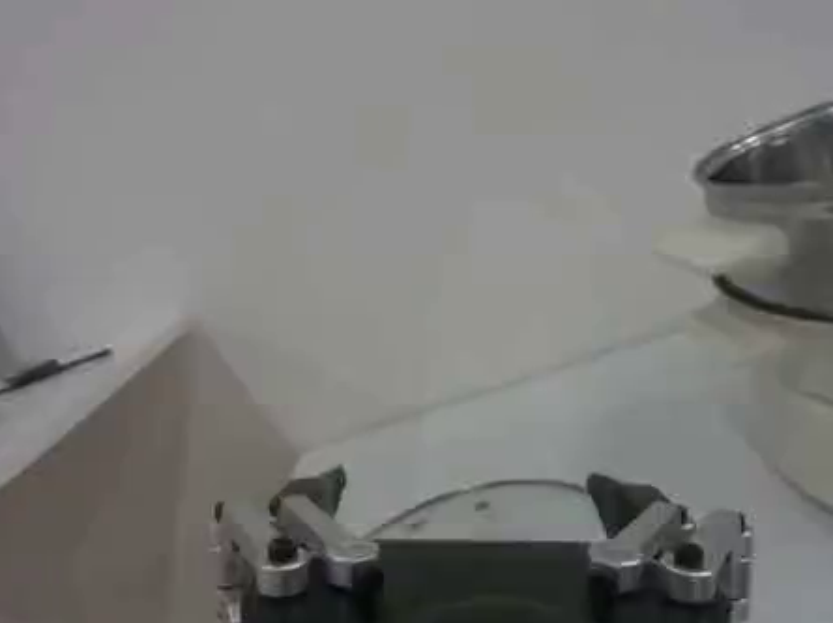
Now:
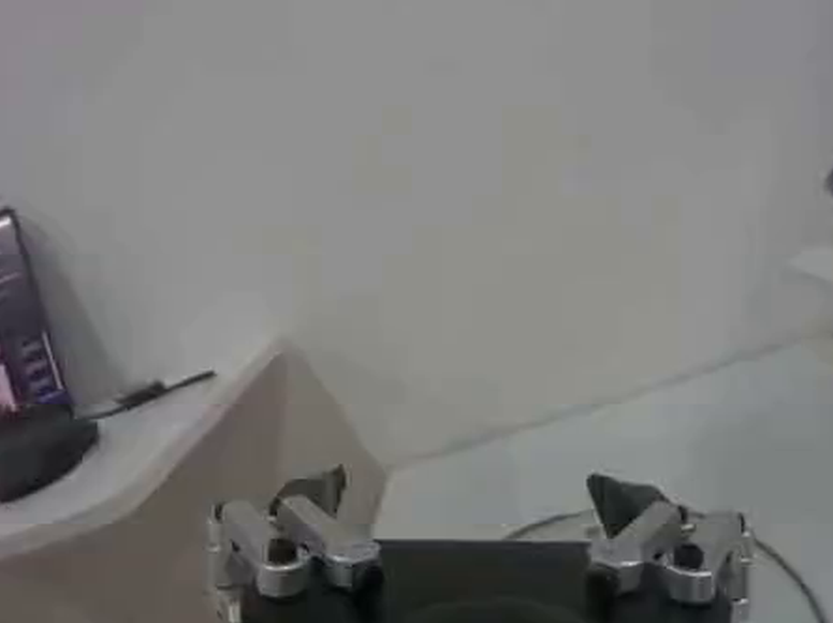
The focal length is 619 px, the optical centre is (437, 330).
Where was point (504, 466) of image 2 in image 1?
[411, 447]
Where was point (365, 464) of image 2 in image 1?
[280, 446]
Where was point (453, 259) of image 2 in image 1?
[363, 241]
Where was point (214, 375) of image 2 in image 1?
[110, 353]
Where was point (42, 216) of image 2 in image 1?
out of view
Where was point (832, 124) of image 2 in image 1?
[722, 121]
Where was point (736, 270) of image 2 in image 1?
[635, 258]
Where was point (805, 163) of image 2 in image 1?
[699, 158]
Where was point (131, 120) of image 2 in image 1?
[25, 86]
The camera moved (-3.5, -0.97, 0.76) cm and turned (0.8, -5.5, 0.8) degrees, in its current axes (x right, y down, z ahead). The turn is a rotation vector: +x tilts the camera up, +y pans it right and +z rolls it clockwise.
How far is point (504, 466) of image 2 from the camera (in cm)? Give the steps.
Same point in image 1: (411, 447)
Lens distortion: small
With the camera's turn undone = (411, 447) rotated by (-0.8, 5.5, -0.8) degrees = (472, 456)
Disparity in x = 472 - 504 = -32 px
Pixels from centre = 472 - 437 = 35 px
Depth = (focal length × move right - pixels from centre × move ahead) / disparity = (619 × (-3.5) - 35 × 0.76) / (-32) = (-2166.5 - 26.6) / (-32) = -2193.1 / (-32) = 68.5 cm
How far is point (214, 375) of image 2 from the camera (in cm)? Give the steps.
Same point in image 1: (110, 353)
Lens distortion: small
With the camera's turn undone = (110, 353) rotated by (-0.8, 5.5, -0.8) degrees = (183, 364)
Disparity in x = 183 - 214 = -31 px
Pixels from centre = 183 - 437 = -254 px
Depth = (focal length × move right - pixels from centre × move ahead) / disparity = (619 × (-3.5) - (-254) × 0.76) / (-31) = (-2166.5 - (-193.04)) / (-31) = -1973.46 / (-31) = 63.7 cm
